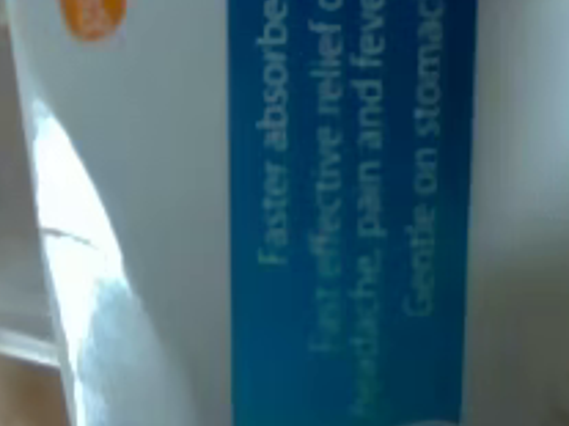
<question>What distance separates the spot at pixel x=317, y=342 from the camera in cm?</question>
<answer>6.2 cm</answer>
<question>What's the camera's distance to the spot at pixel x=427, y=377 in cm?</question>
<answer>6.3 cm</answer>
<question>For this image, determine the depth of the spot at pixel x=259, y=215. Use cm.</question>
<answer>6.1 cm</answer>
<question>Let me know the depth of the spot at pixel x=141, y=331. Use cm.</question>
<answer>6.4 cm</answer>
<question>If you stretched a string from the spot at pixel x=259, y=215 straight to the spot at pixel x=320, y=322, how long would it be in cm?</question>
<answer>0.9 cm</answer>
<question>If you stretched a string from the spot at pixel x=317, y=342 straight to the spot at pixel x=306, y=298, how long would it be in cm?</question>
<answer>0.3 cm</answer>
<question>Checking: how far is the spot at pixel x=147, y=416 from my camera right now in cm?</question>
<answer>6.5 cm</answer>
